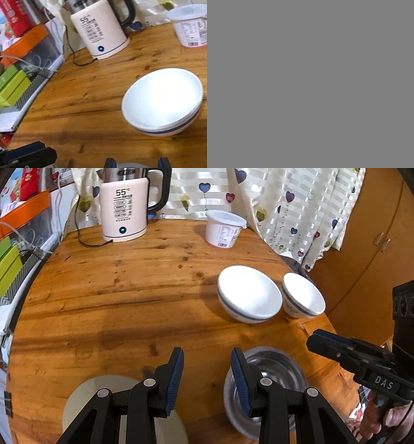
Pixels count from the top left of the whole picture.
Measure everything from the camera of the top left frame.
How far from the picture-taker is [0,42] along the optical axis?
2.573 feet

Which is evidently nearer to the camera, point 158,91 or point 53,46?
point 158,91

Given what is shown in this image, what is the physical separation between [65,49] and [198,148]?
68.3 centimetres

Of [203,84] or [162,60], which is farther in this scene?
[162,60]

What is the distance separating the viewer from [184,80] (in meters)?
0.22

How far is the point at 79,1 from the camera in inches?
19.08

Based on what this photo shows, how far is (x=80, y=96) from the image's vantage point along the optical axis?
0.45 m

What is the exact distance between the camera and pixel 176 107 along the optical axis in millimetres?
228

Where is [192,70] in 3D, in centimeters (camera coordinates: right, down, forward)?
(17.6, -3.3, 31.5)

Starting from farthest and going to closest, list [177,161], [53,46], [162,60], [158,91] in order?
[53,46]
[162,60]
[158,91]
[177,161]

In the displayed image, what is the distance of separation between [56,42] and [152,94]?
77.9cm

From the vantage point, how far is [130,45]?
0.56 meters

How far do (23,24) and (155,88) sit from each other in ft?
2.53

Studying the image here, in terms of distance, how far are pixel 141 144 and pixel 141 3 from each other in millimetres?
507

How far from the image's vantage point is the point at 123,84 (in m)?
0.39

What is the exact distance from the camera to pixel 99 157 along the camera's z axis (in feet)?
0.87

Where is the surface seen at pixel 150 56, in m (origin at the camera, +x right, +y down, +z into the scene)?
(0.121, -0.076, 0.438)
